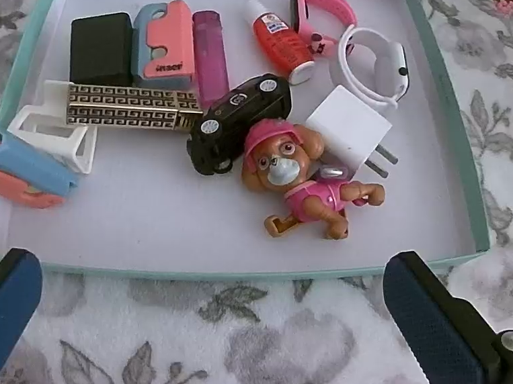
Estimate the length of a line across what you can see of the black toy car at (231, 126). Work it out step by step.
Actual span ~ 7.3 cm
Edges: (192, 164), (284, 77)
Span in the image = sqrt((284 - 192)**2 + (164 - 77)**2) = 127 px
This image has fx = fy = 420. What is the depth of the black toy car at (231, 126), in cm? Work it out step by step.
Depth = focal length * actual span / span in the image = 420 * 7.3 / 127 = 24.1 cm
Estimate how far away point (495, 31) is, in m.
0.304
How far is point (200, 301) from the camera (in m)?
0.210
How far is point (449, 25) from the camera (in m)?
0.305
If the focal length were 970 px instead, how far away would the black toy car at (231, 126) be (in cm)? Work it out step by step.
Depth = focal length * actual span / span in the image = 970 * 7.3 / 127 = 55.8 cm
